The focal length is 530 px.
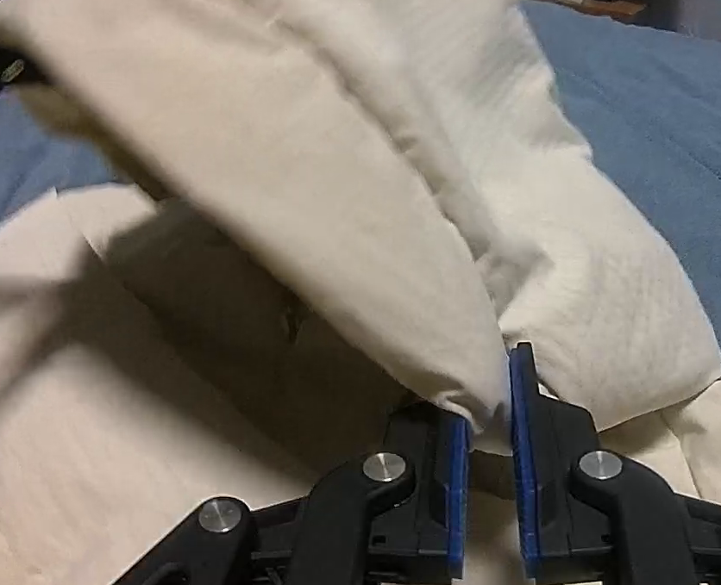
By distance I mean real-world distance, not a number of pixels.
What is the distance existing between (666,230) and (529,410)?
24.7cm

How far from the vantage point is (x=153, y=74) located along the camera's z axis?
0.300ft

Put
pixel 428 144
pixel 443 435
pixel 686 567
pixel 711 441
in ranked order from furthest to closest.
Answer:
pixel 711 441 → pixel 428 144 → pixel 443 435 → pixel 686 567

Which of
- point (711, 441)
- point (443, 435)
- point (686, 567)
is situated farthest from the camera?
point (711, 441)

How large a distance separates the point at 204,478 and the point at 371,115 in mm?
135

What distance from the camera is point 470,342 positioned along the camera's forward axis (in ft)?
0.314

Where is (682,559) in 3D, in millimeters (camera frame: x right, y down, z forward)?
(38, 36, 53)

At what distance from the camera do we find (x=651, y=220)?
11.22 inches

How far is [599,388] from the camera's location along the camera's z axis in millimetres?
131

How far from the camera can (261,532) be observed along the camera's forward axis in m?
0.074

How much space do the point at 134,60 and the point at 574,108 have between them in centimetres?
40.1

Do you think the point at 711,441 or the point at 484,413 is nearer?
the point at 484,413

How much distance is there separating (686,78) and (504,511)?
51.8 centimetres

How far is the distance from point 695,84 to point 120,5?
0.559m

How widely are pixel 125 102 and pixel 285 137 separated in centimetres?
3.2

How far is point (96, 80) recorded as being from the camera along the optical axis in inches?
3.48

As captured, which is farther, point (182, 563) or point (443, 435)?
point (443, 435)

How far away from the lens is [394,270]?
0.316 feet

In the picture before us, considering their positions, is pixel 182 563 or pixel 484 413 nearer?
pixel 182 563

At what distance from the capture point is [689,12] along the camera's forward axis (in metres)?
1.142

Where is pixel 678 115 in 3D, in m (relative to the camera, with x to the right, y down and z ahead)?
(0.279, -0.158, 0.396)

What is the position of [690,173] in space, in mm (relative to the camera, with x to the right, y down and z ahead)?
(236, -84, 326)

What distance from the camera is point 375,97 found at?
10.6 cm
